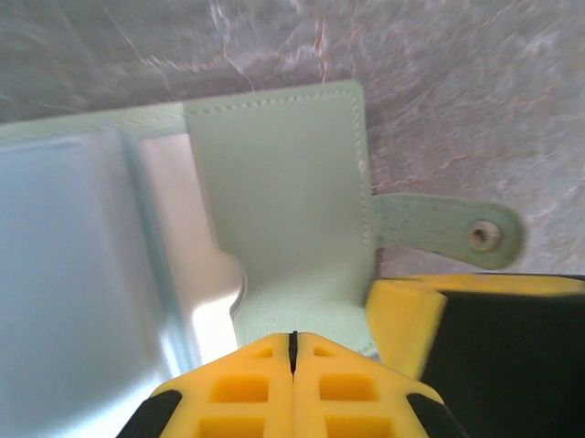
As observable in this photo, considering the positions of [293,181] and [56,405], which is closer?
[56,405]

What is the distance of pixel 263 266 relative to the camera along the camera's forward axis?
0.379ft

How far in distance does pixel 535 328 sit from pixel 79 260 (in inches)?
4.34

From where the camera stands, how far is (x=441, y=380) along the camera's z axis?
9.6 cm

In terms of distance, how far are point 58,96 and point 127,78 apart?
0.054ft

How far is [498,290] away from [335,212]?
0.056 m

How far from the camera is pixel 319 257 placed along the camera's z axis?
12.7 centimetres

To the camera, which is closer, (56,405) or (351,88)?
(56,405)

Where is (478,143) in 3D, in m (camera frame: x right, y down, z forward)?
(0.087, -0.035, 0.163)

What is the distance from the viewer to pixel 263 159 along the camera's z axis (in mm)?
111

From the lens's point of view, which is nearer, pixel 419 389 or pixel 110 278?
pixel 419 389

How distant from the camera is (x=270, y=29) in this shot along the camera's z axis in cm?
10.6

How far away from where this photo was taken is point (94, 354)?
9.3 cm

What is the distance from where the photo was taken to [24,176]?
0.267 feet

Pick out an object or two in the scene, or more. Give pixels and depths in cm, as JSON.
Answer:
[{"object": "sage-green card holder", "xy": [283, 202], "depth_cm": 11.7}, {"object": "pale glossy sheet", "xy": [178, 229], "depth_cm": 9.9}]

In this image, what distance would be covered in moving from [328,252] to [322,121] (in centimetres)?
4.5

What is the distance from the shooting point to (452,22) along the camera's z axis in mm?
141

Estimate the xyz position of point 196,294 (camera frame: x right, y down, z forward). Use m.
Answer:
(-0.026, 0.022, 0.104)
